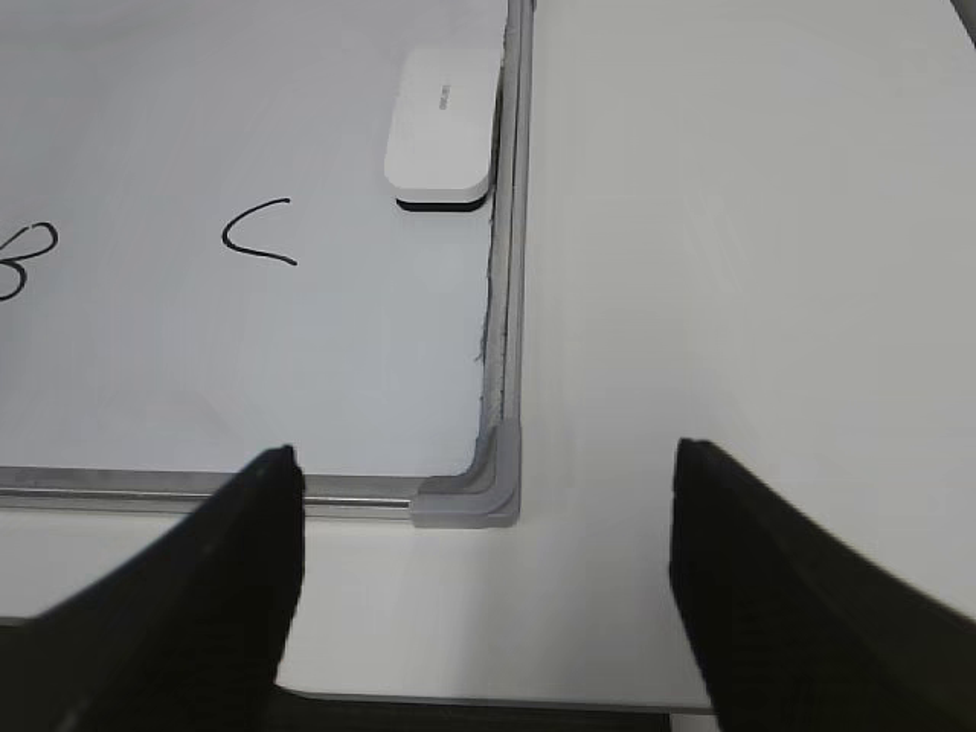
How far would the fingers have to move in a straight line to touch the board at (x=366, y=336)?
(A) 18.9 cm
(B) 8.1 cm
(C) 28.9 cm
(D) 12.3 cm
C
